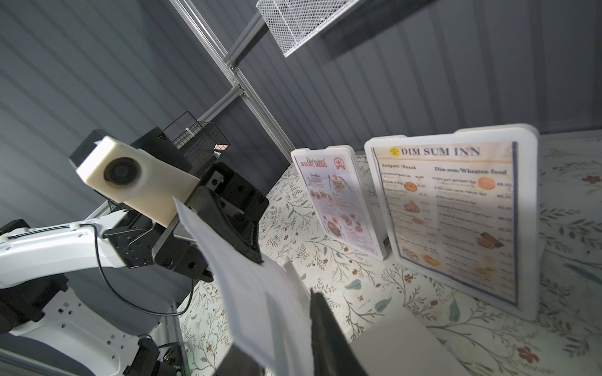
Sideways, where's the DIM SUM INN menu at column 448, row 185 compared to the fingertips? Use centimetres.
17.8 cm right

Checking: how far is the DIM SUM INN menu at column 448, row 185 from my camera right now? Use centimetres.
about 24.2 cm

